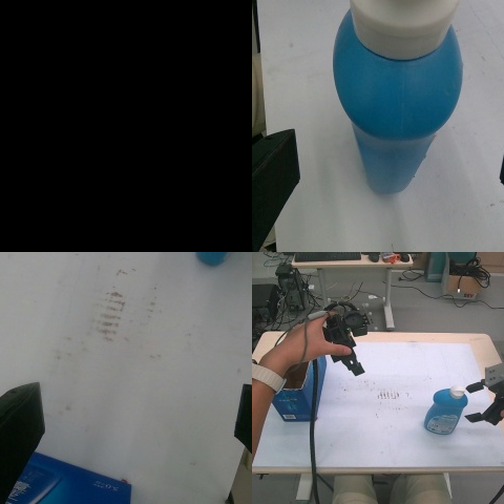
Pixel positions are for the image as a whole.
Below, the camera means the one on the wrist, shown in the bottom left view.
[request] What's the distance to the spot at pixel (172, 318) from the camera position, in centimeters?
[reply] 32.7 centimeters
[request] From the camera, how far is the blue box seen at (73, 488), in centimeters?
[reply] 27.5 centimeters
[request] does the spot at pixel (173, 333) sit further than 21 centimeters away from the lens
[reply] yes
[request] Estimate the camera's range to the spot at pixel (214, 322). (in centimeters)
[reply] 32.6 centimeters
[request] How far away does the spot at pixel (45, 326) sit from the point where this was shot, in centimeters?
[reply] 33.5 centimeters
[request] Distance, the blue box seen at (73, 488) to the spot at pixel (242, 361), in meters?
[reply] 0.281 meters
